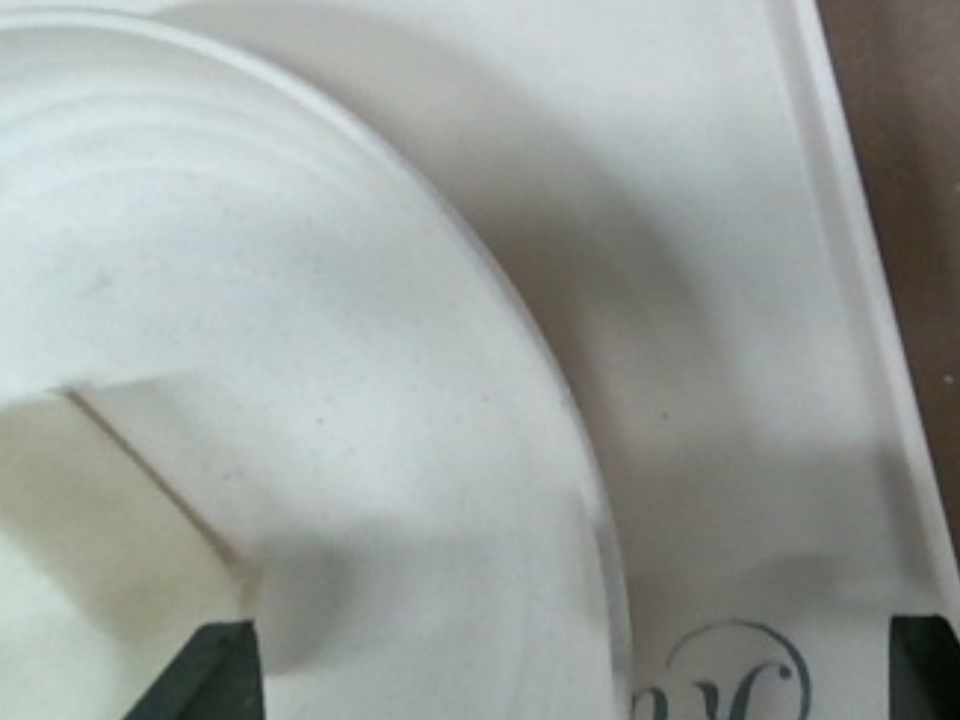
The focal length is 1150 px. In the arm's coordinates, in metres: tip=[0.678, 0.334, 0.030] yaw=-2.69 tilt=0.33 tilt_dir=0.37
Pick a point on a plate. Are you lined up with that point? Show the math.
Plate: pixel (107, 210)
Spot straight below the gripper: (650, 563)
Gap right in the image ≈ -0.108 m
Gap up in the image ≈ 0.060 m
Image right, in the arm's axes = (cos(yaw), sin(yaw)) = (cos(-2.69), sin(-2.69)) = (-0.900, -0.436)
Image up, in the arm's axes = (-sin(yaw), cos(yaw)) = (0.436, -0.900)
Move = gap right · image right + gap up · image up = -0.108 · (-0.900, -0.436) + 0.060 · (0.436, -0.900) = (0.123, -0.007) m
Target = tip + move = (0.678, 0.334) + (0.123, -0.007) = (0.801, 0.327) m
Distance to move = √(0.123² + (-0.007)²) = 0.123 m
Lined up (within 0.02 m)? 0.123 ≥ 0.02, so no
